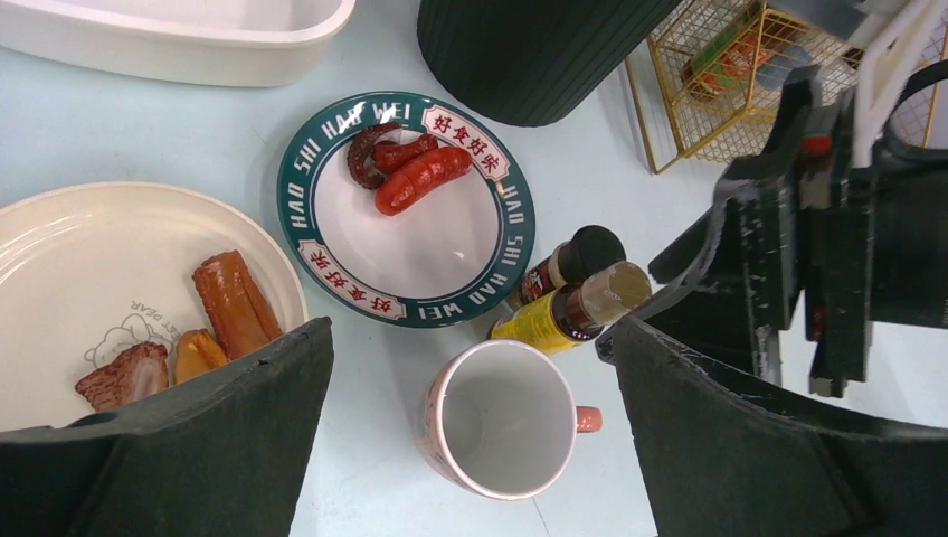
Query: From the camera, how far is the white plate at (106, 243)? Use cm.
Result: Its depth is about 29.6 cm.
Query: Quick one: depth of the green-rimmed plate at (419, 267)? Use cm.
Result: 36.9 cm from the camera.
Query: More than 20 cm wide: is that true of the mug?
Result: No
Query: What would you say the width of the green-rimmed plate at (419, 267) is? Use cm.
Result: I'd estimate 19.8 cm.
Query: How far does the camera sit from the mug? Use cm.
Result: Somewhere near 31.8 cm.
